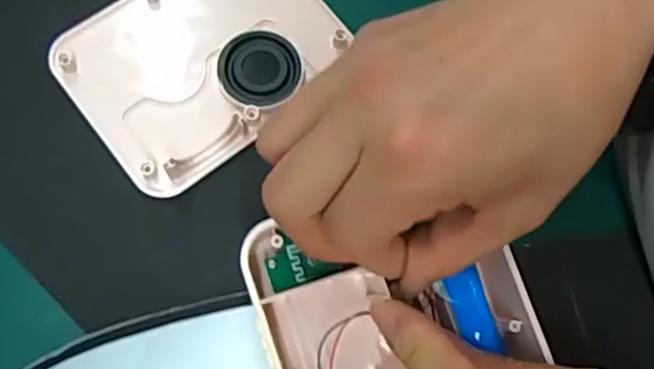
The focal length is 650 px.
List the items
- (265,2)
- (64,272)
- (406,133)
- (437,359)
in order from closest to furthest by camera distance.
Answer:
(406,133)
(437,359)
(64,272)
(265,2)

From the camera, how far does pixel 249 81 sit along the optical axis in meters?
0.306

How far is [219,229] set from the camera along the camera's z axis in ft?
1.026

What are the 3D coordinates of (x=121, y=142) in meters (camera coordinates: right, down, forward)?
(-0.094, -0.019, 0.297)

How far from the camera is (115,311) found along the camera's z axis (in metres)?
0.288

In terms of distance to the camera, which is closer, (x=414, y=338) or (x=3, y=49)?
(x=414, y=338)

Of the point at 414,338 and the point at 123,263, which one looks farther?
the point at 123,263

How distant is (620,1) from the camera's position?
0.202 metres

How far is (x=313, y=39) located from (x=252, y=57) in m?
0.033

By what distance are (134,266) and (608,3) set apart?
0.223 m

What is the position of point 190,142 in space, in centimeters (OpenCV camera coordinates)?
(-6.3, -1.9, 29.9)

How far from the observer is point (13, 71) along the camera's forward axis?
307mm

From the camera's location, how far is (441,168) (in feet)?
0.604

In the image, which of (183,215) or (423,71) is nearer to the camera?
(423,71)

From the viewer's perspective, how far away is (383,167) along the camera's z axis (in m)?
0.189

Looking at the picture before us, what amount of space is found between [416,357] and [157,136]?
0.157 metres

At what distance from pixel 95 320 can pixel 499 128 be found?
194 millimetres

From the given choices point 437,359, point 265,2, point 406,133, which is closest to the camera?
point 406,133

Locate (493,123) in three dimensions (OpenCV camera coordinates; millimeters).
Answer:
(48, -18, 187)

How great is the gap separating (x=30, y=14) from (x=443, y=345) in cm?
24.9

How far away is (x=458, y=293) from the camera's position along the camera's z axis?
0.844 feet

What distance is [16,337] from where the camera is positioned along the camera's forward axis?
0.294 meters

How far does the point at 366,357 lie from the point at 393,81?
0.130 meters
